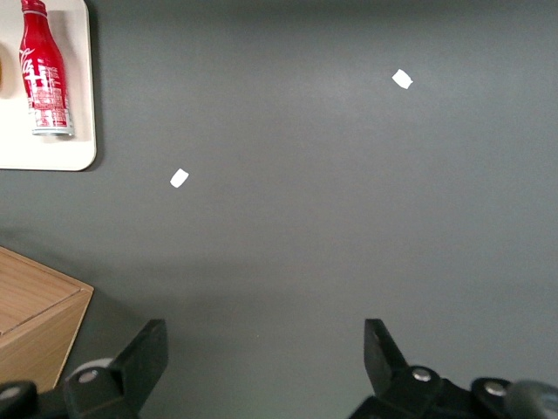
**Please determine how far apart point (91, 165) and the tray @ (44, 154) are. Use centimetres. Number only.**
7.6

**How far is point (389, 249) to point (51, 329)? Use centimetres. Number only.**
51.4

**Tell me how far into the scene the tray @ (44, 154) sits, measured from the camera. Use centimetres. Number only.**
53.2

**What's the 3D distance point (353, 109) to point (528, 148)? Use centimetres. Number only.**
28.0

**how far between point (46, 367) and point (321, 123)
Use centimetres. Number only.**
56.3

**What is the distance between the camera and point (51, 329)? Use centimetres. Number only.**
47.0

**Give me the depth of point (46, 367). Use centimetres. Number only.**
50.8

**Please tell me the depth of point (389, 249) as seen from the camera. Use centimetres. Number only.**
54.1

